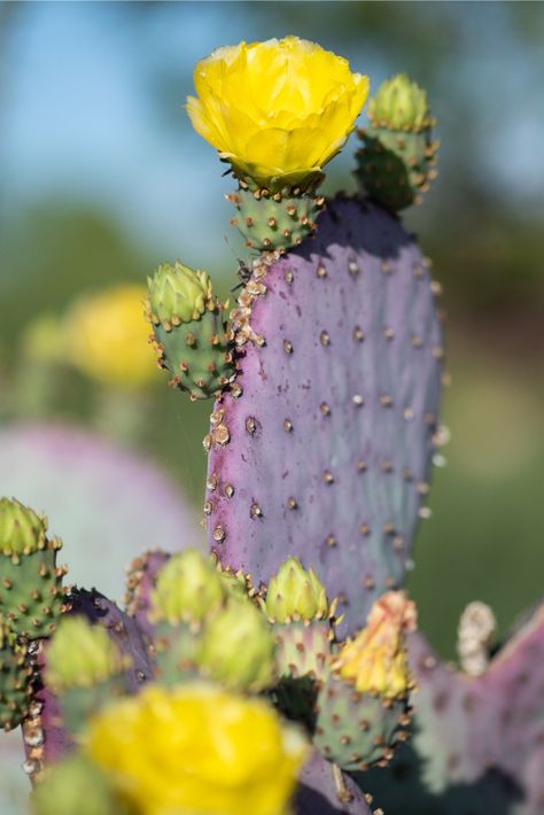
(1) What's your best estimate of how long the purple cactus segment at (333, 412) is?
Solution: 18.1 cm
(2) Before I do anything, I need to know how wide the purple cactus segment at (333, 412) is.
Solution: 8.9 cm
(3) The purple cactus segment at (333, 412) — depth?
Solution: 82.4 cm
